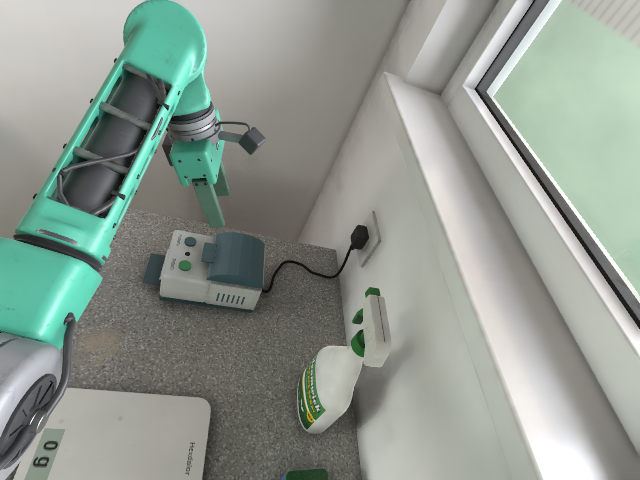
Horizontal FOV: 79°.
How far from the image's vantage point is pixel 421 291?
56.9 cm

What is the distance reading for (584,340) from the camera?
41.3 cm

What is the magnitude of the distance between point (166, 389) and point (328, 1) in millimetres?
803

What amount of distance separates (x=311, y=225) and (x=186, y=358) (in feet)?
2.137

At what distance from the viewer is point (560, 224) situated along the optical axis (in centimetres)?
48.6

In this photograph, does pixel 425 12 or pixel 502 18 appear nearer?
pixel 502 18

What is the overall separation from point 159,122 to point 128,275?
0.419 metres

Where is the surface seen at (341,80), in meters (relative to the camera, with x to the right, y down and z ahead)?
(0.052, -0.386, 0.941)

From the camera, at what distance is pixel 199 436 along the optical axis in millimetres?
562

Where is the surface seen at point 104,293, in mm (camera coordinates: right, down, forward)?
(-373, 92, 673)

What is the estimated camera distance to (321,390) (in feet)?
1.883

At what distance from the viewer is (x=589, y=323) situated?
0.411 meters

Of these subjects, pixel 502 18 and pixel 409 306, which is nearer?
pixel 409 306

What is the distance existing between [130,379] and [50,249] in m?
0.359

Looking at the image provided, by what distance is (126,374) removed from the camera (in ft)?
1.968

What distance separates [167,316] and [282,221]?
0.642 meters

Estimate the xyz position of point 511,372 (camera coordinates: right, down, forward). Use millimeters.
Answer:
(178, 123, 361)

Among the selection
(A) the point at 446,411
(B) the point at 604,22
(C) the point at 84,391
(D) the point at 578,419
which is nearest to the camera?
(D) the point at 578,419

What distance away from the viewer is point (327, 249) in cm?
93.7

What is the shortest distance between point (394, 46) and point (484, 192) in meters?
0.455

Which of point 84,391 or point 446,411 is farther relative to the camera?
point 84,391

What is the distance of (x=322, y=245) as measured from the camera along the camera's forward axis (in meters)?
1.070

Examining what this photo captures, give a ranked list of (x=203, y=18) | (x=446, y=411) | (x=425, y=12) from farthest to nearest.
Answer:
(x=203, y=18)
(x=425, y=12)
(x=446, y=411)
